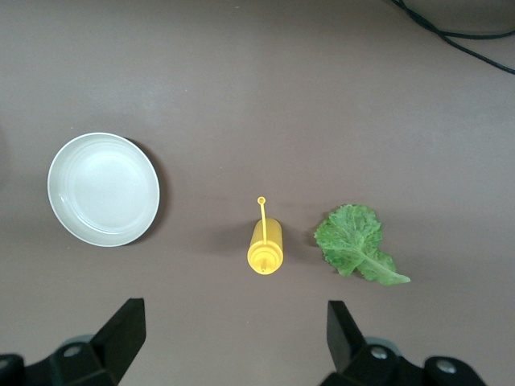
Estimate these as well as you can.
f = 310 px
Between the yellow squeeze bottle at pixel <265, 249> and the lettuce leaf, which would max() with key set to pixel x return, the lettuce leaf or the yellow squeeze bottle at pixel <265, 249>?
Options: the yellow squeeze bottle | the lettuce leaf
the lettuce leaf
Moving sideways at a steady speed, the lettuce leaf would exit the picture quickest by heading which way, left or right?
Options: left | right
right
